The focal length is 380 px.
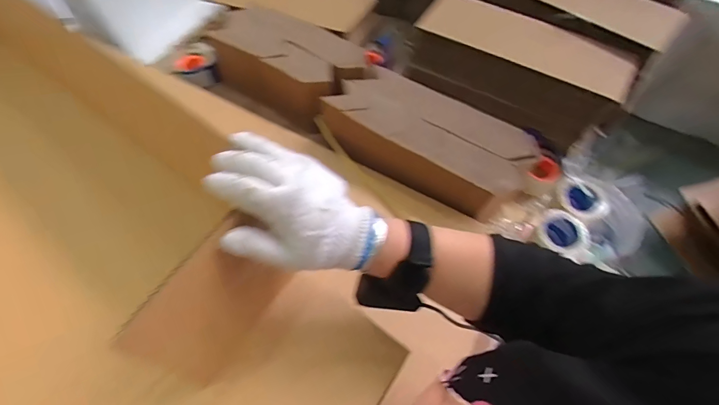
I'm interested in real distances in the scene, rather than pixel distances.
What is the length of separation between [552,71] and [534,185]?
43.2 cm

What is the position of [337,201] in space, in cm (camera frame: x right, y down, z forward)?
(-2.1, -0.1, 35.4)

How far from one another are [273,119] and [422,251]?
0.698 meters

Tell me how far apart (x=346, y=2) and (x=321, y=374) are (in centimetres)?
106.6

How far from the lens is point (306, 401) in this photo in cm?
44.8

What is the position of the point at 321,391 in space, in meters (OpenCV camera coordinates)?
(-0.046, 0.224, 0.449)

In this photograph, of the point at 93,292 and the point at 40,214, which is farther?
the point at 40,214

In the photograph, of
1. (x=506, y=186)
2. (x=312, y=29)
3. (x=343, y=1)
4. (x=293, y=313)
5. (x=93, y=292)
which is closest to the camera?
(x=293, y=313)

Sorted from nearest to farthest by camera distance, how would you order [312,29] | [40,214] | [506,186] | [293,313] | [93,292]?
[293,313], [93,292], [40,214], [506,186], [312,29]

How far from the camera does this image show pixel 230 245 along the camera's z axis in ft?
1.031

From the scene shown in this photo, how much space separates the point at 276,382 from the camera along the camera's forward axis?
0.452m

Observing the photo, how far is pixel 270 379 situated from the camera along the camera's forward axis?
45.1cm

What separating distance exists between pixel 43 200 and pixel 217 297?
40.3cm

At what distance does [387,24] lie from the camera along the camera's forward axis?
1.165 meters

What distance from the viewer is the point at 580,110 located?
0.855m

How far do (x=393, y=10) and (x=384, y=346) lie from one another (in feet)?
3.634

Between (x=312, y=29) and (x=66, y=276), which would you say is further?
(x=312, y=29)

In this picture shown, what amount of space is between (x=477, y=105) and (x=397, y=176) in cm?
40.5

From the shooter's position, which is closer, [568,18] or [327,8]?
[568,18]

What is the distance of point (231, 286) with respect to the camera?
14.80 inches

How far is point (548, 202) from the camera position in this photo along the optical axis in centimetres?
93.6

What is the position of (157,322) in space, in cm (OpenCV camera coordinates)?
(-15.8, 9.4, 29.8)

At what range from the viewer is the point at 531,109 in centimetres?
97.1
